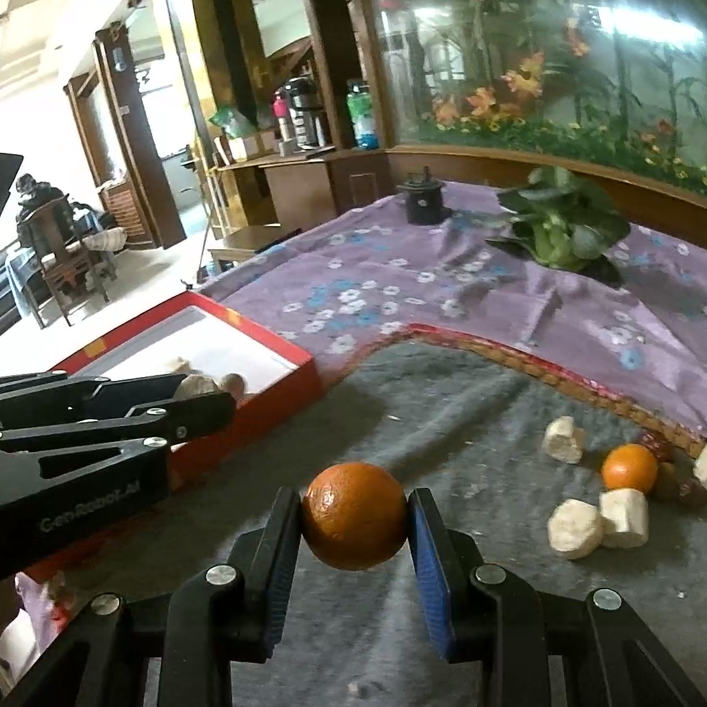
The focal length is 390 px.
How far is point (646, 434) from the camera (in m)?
0.20
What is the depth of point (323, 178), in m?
1.44
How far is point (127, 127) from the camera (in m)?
2.51
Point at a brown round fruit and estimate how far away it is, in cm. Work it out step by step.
Pixel: (355, 504)
Endpoints: (354, 462), (354, 569)
Size in pixels = 569 − 462 = 107 px
Real size ≈ 3.2 cm
Depth = focal length × real size / size in pixels = 390 × 3.2 / 107 = 11.7 cm
